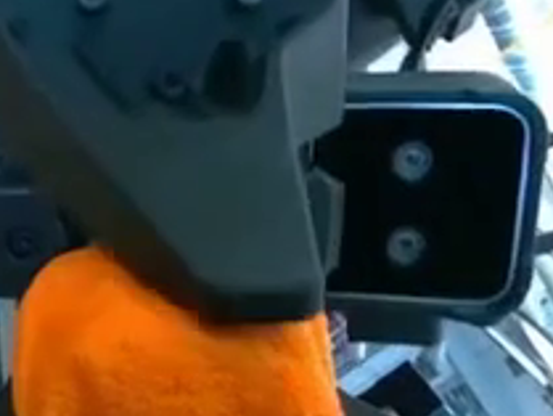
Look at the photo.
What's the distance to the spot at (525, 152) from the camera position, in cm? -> Approx. 18.9 cm
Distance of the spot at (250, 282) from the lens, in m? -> Approx. 0.087 m
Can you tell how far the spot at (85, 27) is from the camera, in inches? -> Approx. 5.2 in
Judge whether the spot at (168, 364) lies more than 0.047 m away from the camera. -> Yes
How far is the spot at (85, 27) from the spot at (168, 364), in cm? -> Approx. 6.7 cm
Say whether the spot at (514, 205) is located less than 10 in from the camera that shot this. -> Yes
